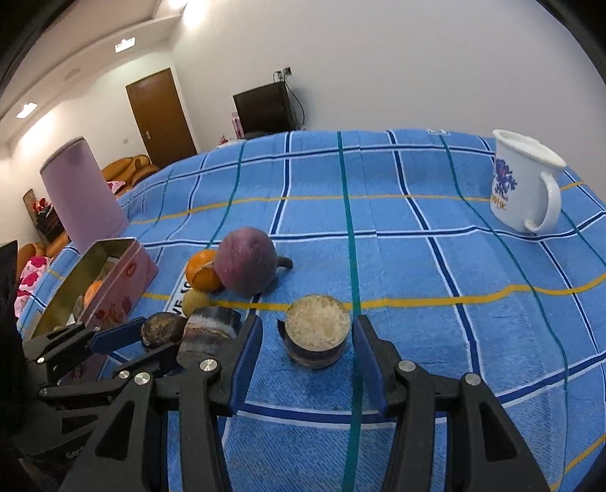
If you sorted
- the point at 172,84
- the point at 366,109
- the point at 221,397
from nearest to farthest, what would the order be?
the point at 221,397 → the point at 366,109 → the point at 172,84

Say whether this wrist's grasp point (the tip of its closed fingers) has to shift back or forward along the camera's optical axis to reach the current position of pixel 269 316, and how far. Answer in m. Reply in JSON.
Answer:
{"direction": "forward", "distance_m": 0.037}

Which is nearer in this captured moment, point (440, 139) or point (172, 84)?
point (440, 139)

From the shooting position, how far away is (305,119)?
1547 millimetres

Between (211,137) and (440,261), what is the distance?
3682mm

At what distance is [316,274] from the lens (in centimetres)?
18.6

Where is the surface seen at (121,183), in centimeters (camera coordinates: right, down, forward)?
(-270.4, -114.0, 248.0)

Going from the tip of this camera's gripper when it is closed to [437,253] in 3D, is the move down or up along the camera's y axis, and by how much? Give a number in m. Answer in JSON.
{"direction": "up", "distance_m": 0.043}

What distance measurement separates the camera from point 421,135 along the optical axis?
26.6cm

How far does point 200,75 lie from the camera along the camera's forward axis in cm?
212.7

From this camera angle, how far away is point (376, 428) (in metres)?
0.09

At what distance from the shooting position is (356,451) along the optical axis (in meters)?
0.09

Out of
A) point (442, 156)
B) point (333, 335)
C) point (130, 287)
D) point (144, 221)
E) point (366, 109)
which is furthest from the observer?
point (366, 109)

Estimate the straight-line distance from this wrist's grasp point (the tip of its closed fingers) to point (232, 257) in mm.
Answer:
71

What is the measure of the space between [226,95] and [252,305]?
9.210 ft

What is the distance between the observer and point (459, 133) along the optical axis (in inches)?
10.14

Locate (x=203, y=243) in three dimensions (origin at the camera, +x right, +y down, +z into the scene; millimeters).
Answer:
(-119, -20, 253)

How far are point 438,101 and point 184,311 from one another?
1.30 meters

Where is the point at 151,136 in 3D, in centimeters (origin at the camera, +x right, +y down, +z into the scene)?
(-269.8, -217.5, 296.2)

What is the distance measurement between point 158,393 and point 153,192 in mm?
427

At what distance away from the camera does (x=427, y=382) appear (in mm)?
63

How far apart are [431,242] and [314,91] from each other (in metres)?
1.62

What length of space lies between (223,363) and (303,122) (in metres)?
1.87

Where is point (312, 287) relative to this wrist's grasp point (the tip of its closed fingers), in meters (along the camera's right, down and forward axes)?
(0.004, -0.016, 0.048)

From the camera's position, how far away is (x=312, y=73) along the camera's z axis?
3.983ft

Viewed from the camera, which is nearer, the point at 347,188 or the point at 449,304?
the point at 449,304

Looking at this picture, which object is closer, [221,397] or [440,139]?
[221,397]
